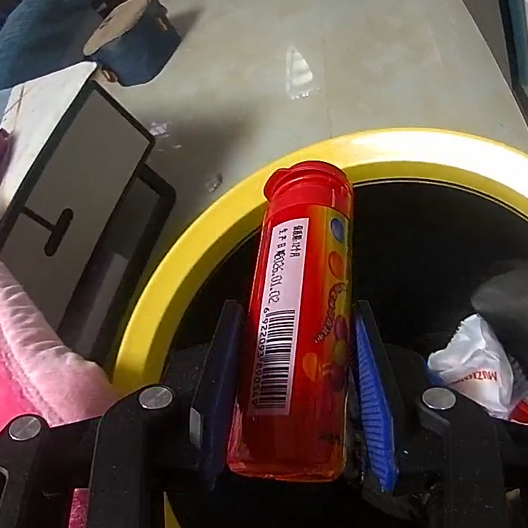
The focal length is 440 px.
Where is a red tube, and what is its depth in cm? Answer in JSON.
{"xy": [290, 413], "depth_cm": 9.3}
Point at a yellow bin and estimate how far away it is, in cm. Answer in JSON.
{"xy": [424, 173], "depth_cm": 21.5}
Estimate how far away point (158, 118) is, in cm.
135.3
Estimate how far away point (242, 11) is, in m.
1.50
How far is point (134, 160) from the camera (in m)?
0.95
